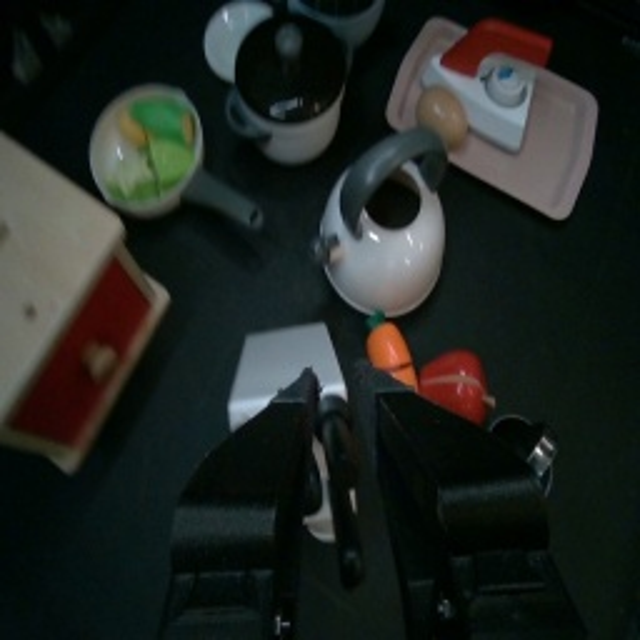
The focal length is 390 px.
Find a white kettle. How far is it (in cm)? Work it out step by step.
Position in the image: (381, 241)
Edges: (324, 220), (444, 223)
Size in the image = sqrt((444 - 324)^2 + (223 - 220)^2) = 120 px
Physical size: about 11.4 cm
Depth = focal length * physical size / size in the image = 390 * 11.4 / 120 = 37.0 cm
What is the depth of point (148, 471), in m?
0.364
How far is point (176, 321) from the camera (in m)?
0.409
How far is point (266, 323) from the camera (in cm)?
40.2
